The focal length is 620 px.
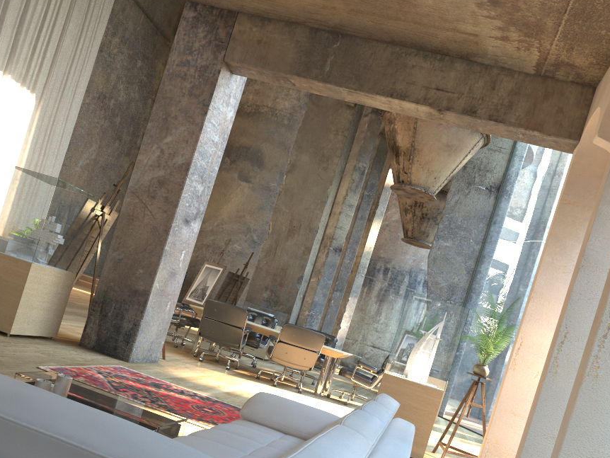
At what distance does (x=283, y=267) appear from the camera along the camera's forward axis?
13.5 metres

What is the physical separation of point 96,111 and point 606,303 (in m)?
18.6

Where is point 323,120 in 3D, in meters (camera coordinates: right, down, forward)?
(0.41, -2.31, 13.98)

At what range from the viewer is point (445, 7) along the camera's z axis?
560cm

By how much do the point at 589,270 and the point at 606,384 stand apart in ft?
3.94

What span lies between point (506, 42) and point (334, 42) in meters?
1.72

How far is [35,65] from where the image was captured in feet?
53.8

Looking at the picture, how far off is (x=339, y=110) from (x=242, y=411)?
448 inches

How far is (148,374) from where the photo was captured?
19.7 ft

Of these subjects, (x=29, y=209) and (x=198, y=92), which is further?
(x=29, y=209)

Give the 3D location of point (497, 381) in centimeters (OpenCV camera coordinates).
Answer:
(778, 611, 2448)

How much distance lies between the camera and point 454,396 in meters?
41.1

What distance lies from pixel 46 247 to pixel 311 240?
16.6 metres

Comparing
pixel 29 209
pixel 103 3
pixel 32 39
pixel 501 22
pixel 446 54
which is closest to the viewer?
pixel 501 22

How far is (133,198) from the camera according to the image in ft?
22.1

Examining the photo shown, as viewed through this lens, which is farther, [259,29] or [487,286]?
[487,286]

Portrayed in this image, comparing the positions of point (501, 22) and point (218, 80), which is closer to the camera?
point (501, 22)

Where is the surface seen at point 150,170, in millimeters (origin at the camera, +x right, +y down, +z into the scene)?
(-1638, -602, 6775)

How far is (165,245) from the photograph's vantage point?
6.58m

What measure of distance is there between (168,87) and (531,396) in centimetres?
485

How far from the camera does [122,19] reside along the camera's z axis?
64.9 feet

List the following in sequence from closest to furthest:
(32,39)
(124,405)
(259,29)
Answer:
(124,405)
(259,29)
(32,39)

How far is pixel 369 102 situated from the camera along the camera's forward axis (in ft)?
21.9
